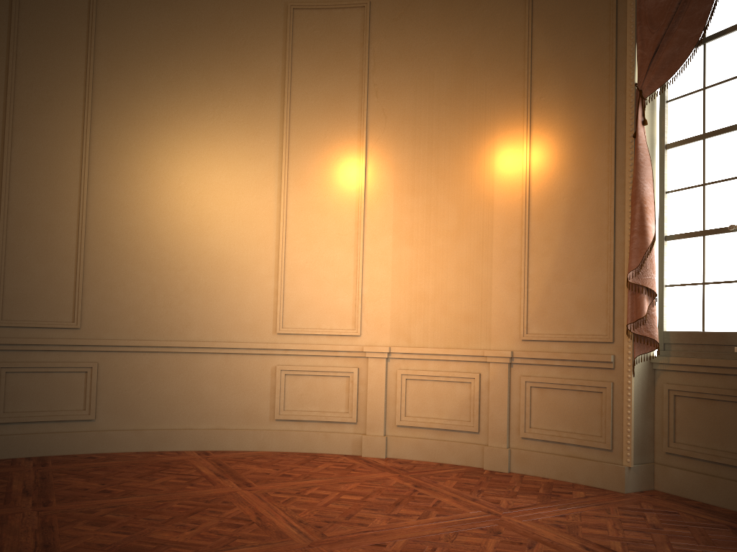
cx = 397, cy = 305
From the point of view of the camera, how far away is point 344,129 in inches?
211

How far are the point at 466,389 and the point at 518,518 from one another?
1536 mm

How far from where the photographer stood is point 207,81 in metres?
5.35

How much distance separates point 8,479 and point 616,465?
3.89 metres

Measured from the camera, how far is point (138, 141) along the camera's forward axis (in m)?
5.18

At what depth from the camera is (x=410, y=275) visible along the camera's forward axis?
515 centimetres

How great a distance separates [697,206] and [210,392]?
12.8 ft

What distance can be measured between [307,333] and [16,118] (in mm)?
2717

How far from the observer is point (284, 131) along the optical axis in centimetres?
537

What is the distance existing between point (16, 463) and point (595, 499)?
398 centimetres

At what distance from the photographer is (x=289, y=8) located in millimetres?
5421

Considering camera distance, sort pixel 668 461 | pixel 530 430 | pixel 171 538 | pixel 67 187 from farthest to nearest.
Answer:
pixel 67 187
pixel 530 430
pixel 668 461
pixel 171 538

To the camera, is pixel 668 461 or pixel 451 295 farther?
pixel 451 295

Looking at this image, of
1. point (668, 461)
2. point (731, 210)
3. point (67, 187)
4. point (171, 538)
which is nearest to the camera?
point (171, 538)

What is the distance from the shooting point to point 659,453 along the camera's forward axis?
13.9 feet

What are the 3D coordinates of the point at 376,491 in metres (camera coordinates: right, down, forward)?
(-0.13, 1.16, 4.00)

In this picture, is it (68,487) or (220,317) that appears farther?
(220,317)

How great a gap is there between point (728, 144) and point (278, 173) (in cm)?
336

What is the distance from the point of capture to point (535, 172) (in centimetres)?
471

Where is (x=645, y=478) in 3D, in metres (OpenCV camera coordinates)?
(1.63, 1.14, 4.20)

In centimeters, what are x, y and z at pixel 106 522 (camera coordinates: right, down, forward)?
(-146, 109, 320)

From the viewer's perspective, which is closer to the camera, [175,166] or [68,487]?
[68,487]

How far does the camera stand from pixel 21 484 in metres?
3.95
